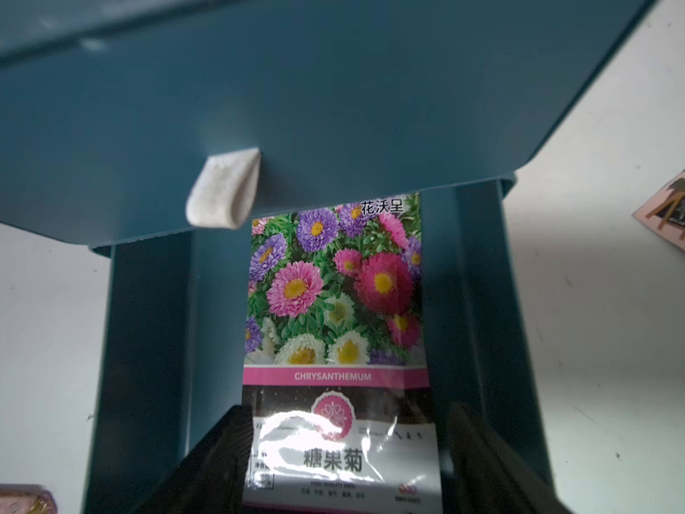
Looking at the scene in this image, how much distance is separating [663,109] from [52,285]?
0.625 meters

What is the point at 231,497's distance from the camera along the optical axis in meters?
0.083

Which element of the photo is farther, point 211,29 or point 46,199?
point 46,199

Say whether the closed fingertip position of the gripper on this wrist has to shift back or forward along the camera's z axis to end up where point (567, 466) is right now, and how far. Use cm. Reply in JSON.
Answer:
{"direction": "forward", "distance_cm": 10.5}

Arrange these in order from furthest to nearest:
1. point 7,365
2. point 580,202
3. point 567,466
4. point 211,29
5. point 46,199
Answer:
point 7,365 > point 580,202 > point 567,466 > point 46,199 > point 211,29

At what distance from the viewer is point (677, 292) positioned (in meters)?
0.220

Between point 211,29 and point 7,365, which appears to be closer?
point 211,29

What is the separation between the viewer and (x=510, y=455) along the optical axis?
0.232ft

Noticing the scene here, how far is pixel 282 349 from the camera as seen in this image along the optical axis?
17.3 cm

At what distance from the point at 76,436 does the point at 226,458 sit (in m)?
0.287

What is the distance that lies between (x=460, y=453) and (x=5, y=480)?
0.391 m

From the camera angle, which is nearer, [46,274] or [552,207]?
[552,207]

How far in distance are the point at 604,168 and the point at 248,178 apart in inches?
12.74

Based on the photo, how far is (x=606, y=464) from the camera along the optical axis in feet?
0.647

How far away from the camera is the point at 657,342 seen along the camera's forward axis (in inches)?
8.38

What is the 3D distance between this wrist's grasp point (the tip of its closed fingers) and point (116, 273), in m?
0.129

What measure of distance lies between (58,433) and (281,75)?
1.192 ft

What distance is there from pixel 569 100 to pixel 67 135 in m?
0.114

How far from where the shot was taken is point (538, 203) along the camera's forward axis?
0.840ft

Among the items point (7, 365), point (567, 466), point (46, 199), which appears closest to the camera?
point (46, 199)

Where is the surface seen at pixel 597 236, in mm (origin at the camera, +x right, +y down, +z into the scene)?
(216, -16, 241)

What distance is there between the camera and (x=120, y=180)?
7.8 centimetres

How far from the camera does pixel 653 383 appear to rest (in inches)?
8.13

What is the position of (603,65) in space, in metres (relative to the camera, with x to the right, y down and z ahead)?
(0.055, -0.038, 0.060)

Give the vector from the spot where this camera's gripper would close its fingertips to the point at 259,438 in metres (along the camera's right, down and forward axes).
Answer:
(-0.050, 0.048, 0.073)

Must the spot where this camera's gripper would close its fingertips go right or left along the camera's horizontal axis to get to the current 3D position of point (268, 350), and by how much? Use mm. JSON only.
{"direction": "left", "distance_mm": 46}

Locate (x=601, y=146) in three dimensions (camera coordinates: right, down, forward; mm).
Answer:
(239, -95, 263)
